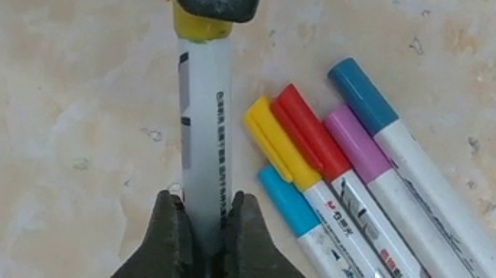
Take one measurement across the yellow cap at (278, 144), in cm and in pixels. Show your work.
Actual size ~ 3.9 cm
Edge pixels: (252, 106), (308, 188)
Size in the image = sqrt((308 - 252)**2 + (188 - 106)**2) = 99 px
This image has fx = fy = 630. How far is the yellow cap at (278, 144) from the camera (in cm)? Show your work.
Depth = focal length * actual size / size in the image = 630 * 3.9 / 99 = 24.8 cm
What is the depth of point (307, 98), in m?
0.253
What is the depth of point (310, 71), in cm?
25.2
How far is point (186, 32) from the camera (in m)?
0.114
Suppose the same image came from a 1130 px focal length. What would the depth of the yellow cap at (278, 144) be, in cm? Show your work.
Depth = focal length * actual size / size in the image = 1130 * 3.9 / 99 = 44.5 cm
